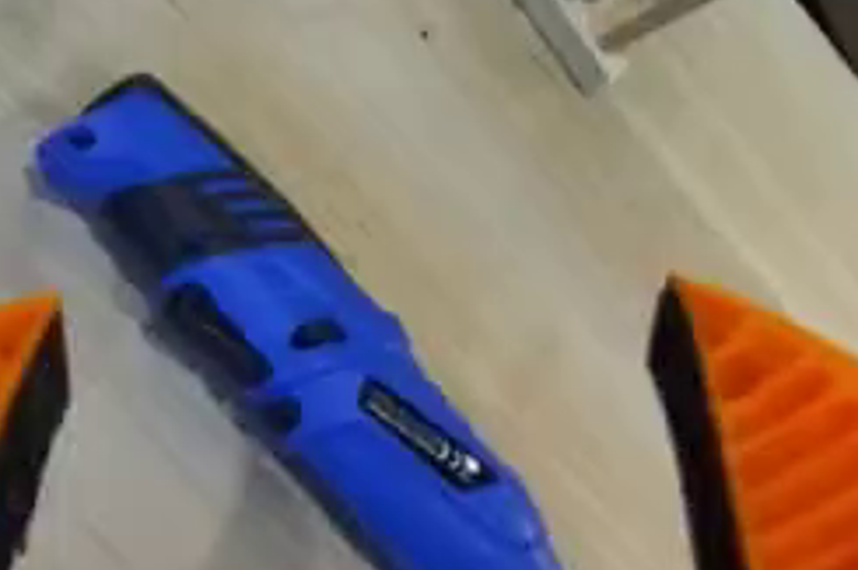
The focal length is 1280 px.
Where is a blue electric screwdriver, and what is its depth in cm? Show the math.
Position in the image: (302, 354)
Edges: (263, 447), (398, 320)
Size in the image = sqrt((398 - 263)**2 + (447 - 320)**2) = 185 px
Real size ~ 5.3 cm
Depth = focal length * real size / size in the image = 1280 * 5.3 / 185 = 36.7 cm
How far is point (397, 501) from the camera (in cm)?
36.2
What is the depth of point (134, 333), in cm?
37.1
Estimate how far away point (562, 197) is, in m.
0.475
